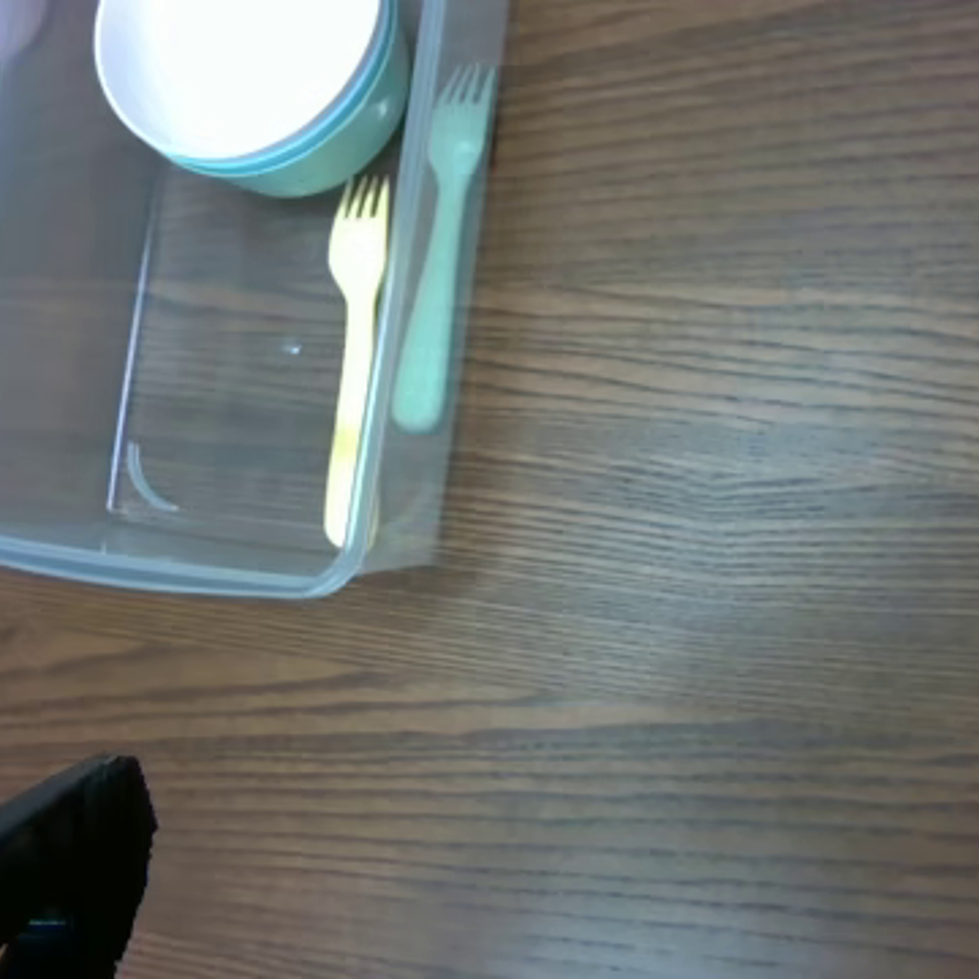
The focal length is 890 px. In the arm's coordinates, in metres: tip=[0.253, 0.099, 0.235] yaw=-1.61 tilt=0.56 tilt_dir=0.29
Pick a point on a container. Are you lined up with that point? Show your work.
Container: pixel (112, 431)
Spot straight below the gripper: (686, 640)
Gap right in the image ≈ -0.258 m
Gap up in the image ≈ 0.089 m
Image right, in the arm's axes = (cos(yaw), sin(yaw)) = (cos(-1.61), sin(-1.61)) = (-0.039, -0.999)
Image up, in the arm's axes = (-sin(yaw), cos(yaw)) = (0.999, -0.039)
Move = gap right × image right + gap up × image up = -0.258 × (-0.039, -0.999) + 0.089 × (0.999, -0.039) = (0.099, 0.254) m
New position = tip + move = (0.253, 0.099) + (0.099, 0.254) = (0.352, 0.353) m
Length of the move = √(0.099² + 0.254²) = 0.273 m
Lined up (within 0.02 m)? 0.273 ≥ 0.02, so no
